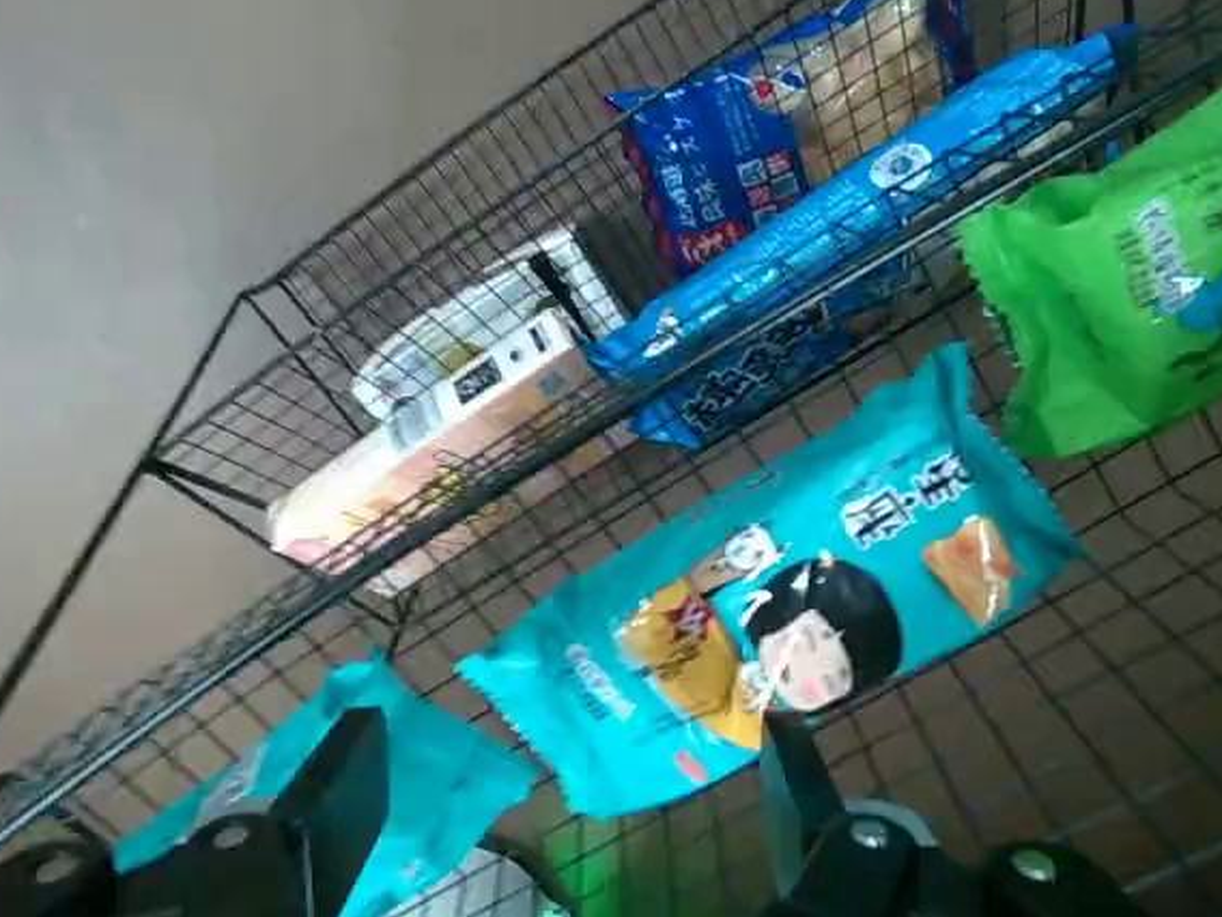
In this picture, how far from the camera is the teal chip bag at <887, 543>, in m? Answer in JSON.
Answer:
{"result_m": 0.158}
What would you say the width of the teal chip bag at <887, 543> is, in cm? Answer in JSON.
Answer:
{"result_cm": 4.8}
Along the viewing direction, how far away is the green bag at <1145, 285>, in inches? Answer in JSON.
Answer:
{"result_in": 5.4}
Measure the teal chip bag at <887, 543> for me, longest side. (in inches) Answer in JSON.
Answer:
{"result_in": 4.5}
